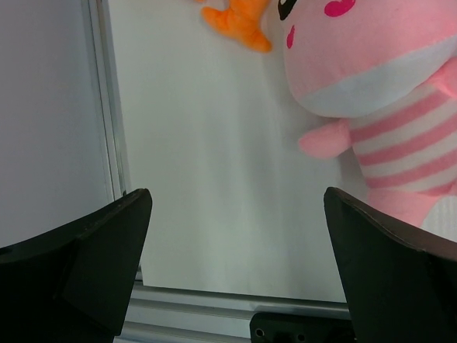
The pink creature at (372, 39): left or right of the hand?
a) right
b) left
a
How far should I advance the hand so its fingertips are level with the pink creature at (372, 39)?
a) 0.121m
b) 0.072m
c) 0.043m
b
